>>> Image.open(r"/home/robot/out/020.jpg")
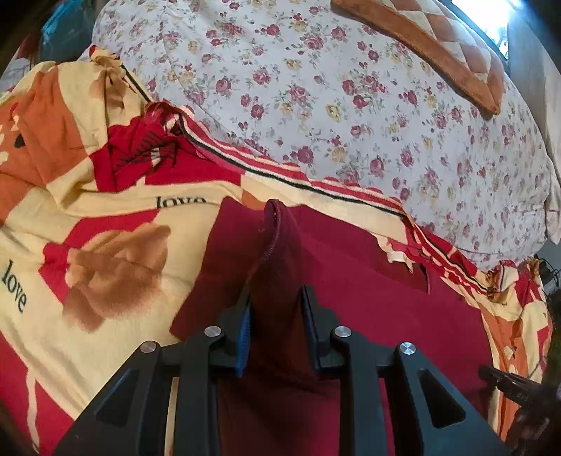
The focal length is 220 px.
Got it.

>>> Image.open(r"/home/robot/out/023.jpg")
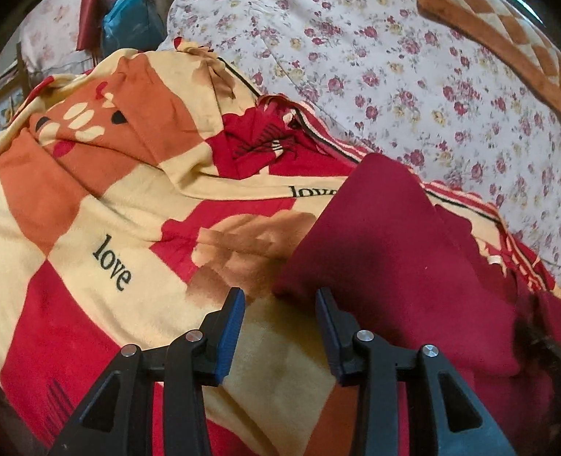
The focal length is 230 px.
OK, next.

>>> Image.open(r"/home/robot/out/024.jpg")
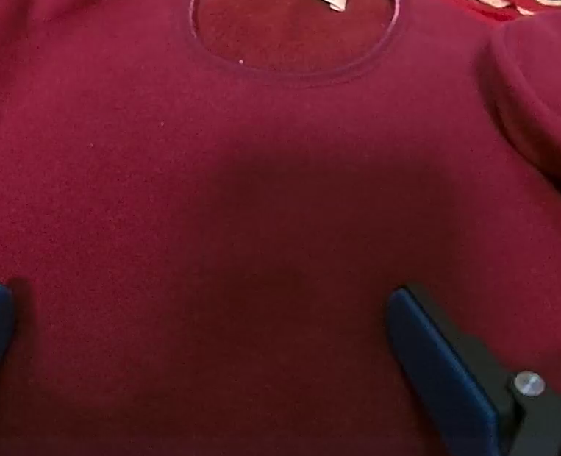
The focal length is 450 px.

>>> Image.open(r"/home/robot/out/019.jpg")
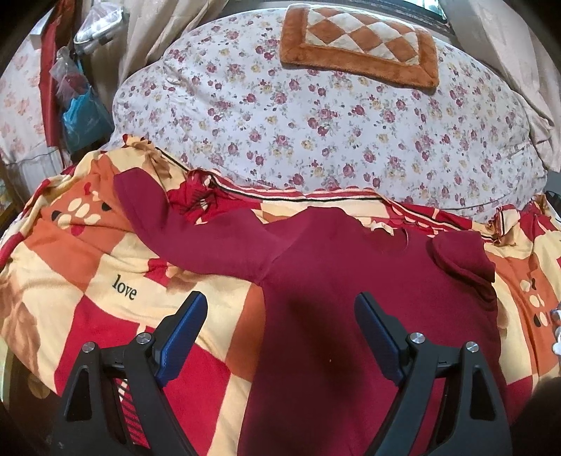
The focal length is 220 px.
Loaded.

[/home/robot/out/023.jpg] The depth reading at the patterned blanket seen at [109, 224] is 157 mm.
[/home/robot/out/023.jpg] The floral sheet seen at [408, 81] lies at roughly 253 mm from the camera.
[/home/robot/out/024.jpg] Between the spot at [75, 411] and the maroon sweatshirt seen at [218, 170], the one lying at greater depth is the maroon sweatshirt seen at [218, 170].
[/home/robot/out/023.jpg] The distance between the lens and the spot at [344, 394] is 105 mm.
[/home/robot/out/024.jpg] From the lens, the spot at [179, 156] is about 136 mm away.
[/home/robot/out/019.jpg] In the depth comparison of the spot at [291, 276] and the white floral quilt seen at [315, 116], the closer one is the spot at [291, 276].
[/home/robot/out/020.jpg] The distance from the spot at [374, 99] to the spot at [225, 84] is 226 mm.
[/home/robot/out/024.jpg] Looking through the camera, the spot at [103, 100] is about 145 mm away.
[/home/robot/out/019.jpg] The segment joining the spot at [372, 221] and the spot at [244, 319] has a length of 319 mm.
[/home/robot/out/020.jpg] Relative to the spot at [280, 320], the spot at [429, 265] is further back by 194 mm.
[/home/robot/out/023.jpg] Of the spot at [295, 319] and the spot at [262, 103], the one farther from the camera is the spot at [262, 103].
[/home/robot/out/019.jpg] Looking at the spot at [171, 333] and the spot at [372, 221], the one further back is the spot at [372, 221].
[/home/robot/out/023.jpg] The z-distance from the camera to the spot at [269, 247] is 172 mm.
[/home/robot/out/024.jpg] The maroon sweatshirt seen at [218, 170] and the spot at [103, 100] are 51 mm apart.
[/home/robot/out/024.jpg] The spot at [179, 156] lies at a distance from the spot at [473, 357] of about 101 mm.
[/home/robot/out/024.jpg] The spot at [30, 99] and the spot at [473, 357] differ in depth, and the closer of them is the spot at [473, 357].
